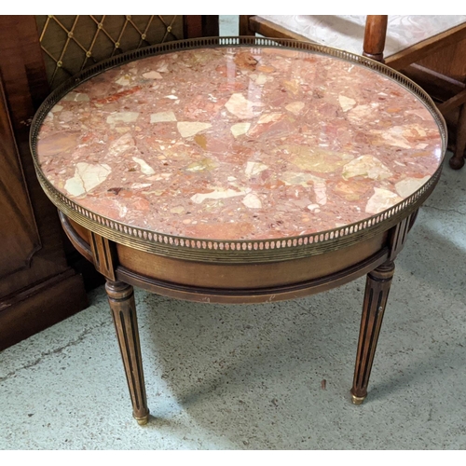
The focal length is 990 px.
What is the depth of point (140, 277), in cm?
157.3
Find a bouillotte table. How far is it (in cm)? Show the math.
Pixel: (238, 177)
Edge pixels: (39, 177), (439, 174)
Span in pixels = √((439 − 39)² + (177 − 174)²) = 400 px
Actual span ≈ 65.6 cm
Depth = focal length × actual span / span in pixels = 990 × 65.6 / 400 = 162.4 cm
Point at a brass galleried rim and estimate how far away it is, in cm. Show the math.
Pixel: (234, 246)
Edge pixels: (35, 168), (438, 179)
Span in pixels = √((438 − 35)² + (179 − 168)²) = 403 px
Actual span ≈ 59.9 cm
Depth = focal length × actual span / span in pixels = 990 × 59.9 / 403 = 147.1 cm
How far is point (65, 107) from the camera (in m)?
1.778
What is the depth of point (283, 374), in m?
1.963
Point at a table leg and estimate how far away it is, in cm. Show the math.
Pixel: (130, 344)
Edge pixels: (118, 282), (143, 424)
Span in pixels = √((143 − 118)² + (424 − 282)²) = 144 px
Actual span ≈ 24.6 cm
Depth = focal length × actual span / span in pixels = 990 × 24.6 / 144 = 169.1 cm
